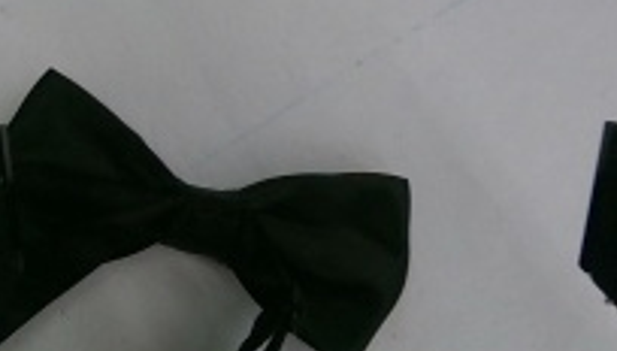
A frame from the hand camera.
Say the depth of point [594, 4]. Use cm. 21.8 cm
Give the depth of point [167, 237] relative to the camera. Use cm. 15.4 cm
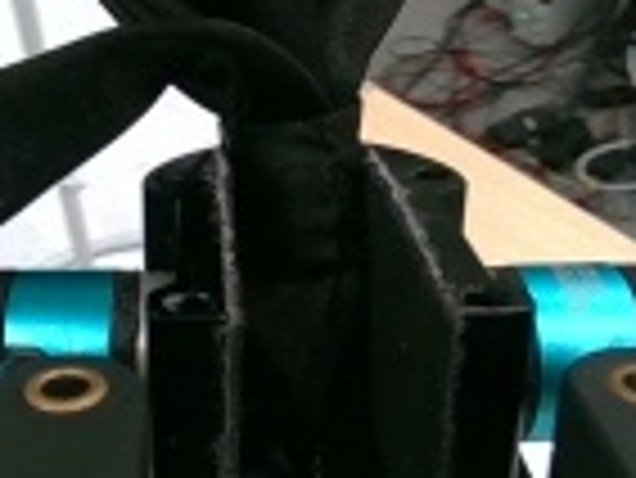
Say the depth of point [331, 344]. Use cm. 9.8 cm
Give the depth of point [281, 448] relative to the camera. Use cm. 9.6 cm
